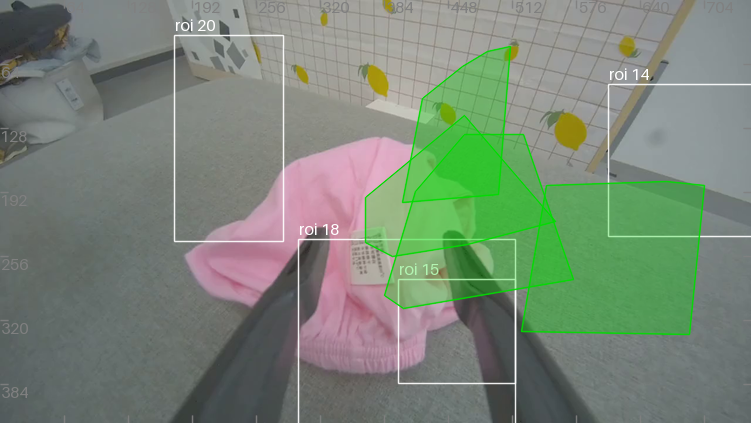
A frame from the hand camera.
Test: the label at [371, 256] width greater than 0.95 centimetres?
yes
